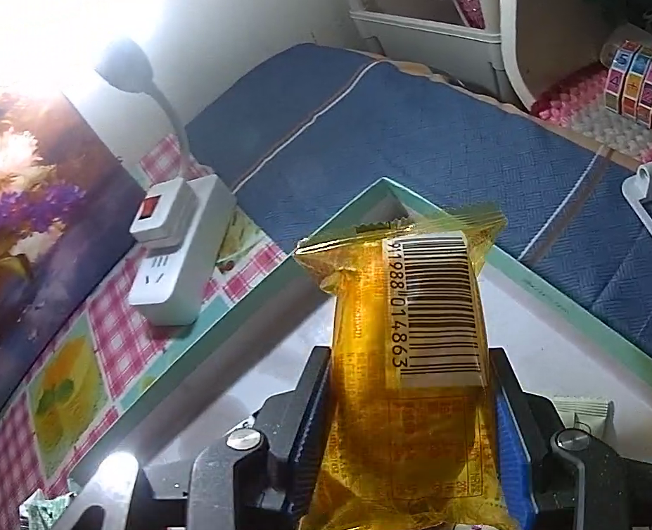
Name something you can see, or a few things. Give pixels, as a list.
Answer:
- yellow see-through packet (410, 382)

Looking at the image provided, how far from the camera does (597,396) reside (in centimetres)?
15.6

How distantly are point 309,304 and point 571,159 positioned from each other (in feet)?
0.593

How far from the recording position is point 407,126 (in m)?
0.300

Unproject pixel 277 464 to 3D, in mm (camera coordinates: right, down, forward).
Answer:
(-11, 39, 78)

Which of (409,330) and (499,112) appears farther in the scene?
(499,112)

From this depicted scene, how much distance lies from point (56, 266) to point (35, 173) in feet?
0.281

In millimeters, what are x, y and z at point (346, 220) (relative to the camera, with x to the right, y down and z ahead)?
(11, -24, 239)

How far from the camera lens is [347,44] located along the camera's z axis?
0.499 m

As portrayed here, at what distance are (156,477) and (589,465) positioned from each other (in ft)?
0.278

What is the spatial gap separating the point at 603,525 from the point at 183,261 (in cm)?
27.1

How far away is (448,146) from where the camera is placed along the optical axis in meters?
0.273

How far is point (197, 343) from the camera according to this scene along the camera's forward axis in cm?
23.5

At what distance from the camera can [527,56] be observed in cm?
24.9

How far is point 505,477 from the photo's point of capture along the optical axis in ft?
0.256

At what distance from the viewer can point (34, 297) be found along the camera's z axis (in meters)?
0.343

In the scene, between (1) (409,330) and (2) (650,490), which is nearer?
(2) (650,490)

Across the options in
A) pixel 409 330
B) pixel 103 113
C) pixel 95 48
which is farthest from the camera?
pixel 103 113
